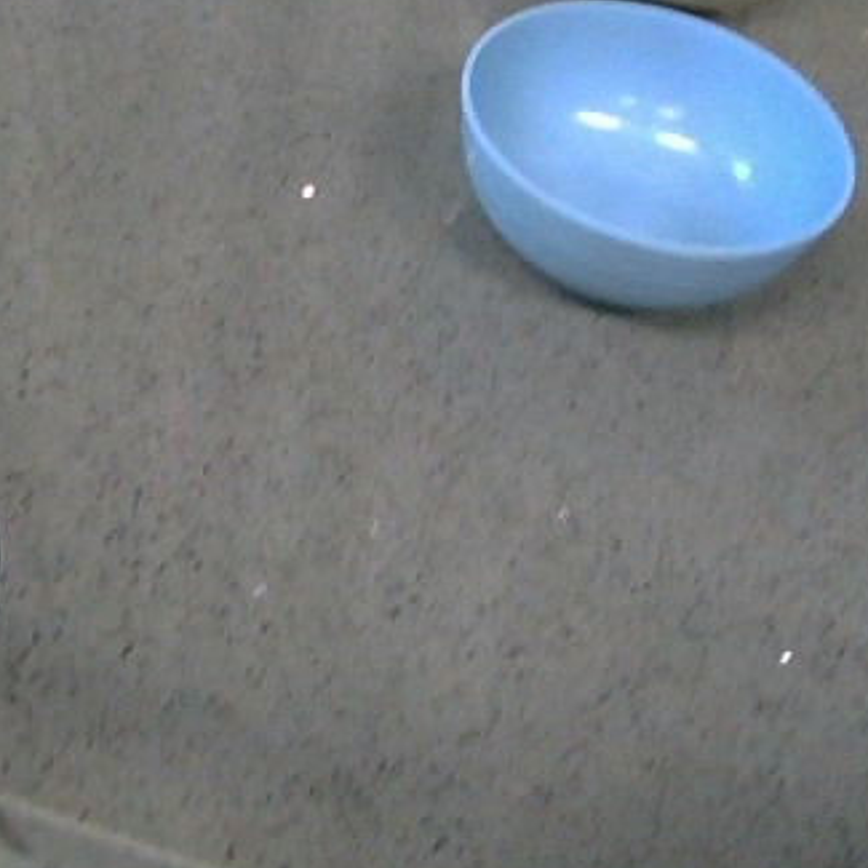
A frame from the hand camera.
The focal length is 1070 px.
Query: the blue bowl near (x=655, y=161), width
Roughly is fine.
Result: I'd put it at 131 millimeters.
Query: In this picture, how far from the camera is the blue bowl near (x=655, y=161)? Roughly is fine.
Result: That's 407 millimeters.
